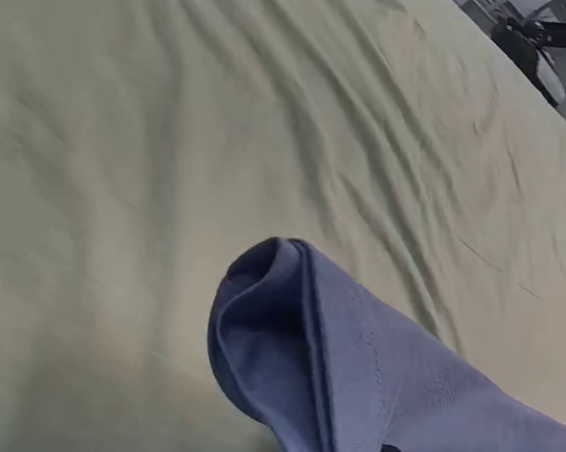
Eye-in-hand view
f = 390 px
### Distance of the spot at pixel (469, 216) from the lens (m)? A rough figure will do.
0.41m.

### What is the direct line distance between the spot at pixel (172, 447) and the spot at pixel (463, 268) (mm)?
311mm.

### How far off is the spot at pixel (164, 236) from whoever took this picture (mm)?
228mm.

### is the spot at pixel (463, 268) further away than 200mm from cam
Yes.

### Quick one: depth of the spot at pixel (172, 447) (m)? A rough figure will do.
0.18m.

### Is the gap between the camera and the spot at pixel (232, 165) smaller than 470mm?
Yes.

